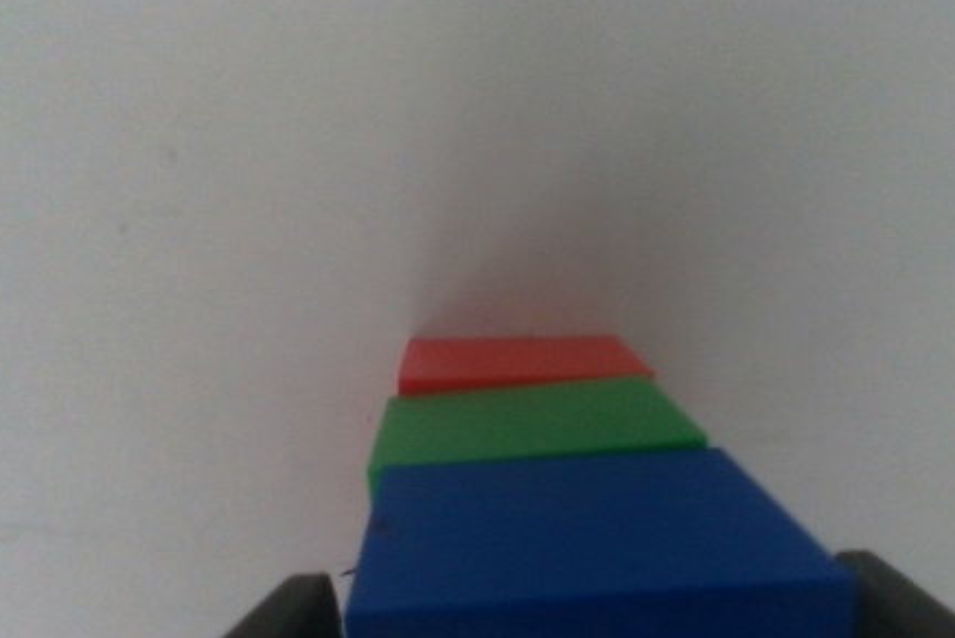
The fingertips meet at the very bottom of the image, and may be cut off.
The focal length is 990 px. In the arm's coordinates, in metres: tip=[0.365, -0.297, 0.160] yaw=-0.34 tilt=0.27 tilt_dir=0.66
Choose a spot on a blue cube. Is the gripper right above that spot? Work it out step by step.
Blue cube: pixel (596, 636)
Going straight down, the gripper lands at: (605, 629)
Gap right in the picture ≈ -0.003 m
Gap up in the picture ≈ 0.001 m
Picture right, in the arm's axes = (cos(yaw), sin(yaw)) = (cos(-0.34), sin(-0.34)) = (0.943, -0.333)
Picture up, in the arm's axes = (-sin(yaw), cos(yaw)) = (0.333, 0.943)
Move = gap right × picture right + gap up × picture up = -0.003 × (0.943, -0.333) + 0.001 × (0.333, 0.943) = (-0.002, 0.002) m
Goal = tip + move = (0.365, -0.297) + (-0.002, 0.002) = (0.363, -0.295) m
Length of the move = √((-0.002)² + 0.002²) = 0.003 m
Lined up (within 0.02 m)? 0.003 < 0.02, so yes
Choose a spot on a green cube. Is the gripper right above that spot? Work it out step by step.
Green cube: pixel (518, 426)
Going straight down, the gripper lands at: (605, 629)
Gap right in the picture ≈ -0.003 m
Gap up in the picture ≈ 0.013 m
Picture right, in the arm's axes = (cos(yaw), sin(yaw)) = (cos(-0.34), sin(-0.34)) = (0.943, -0.333)
Picture up, in the arm's axes = (-sin(yaw), cos(yaw)) = (0.333, 0.943)
Move = gap right × picture right + gap up × picture up = -0.003 × (0.943, -0.333) + 0.013 × (0.333, 0.943) = (0.002, 0.013) m
Goal = tip + move = (0.365, -0.297) + (0.002, 0.013) = (0.367, -0.284) m
Length of the move = √(0.002² + 0.013²) = 0.013 m
Lined up (within 0.02 m)? 0.013 < 0.02, so yes
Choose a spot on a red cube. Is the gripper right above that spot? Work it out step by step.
Red cube: pixel (518, 358)
Going straight down, the gripper lands at: (605, 629)
Gap right in the picture ≈ 0.001 m
Gap up in the picture ≈ 0.021 m
Picture right, in the arm's axes = (cos(yaw), sin(yaw)) = (cos(-0.34), sin(-0.34)) = (0.943, -0.333)
Picture up, in the arm's axes = (-sin(yaw), cos(yaw)) = (0.333, 0.943)
Move = gap right × picture right + gap up × picture up = 0.001 × (0.943, -0.333) + 0.021 × (0.333, 0.943) = (0.008, 0.019) m
Goal = tip + move = (0.365, -0.297) + (0.008, 0.019) = (0.373, -0.278) m
Length of the move = √(0.008² + 0.019²) = 0.021 m
Lined up (within 0.02 m)? 0.021 ≥ 0.02, so no
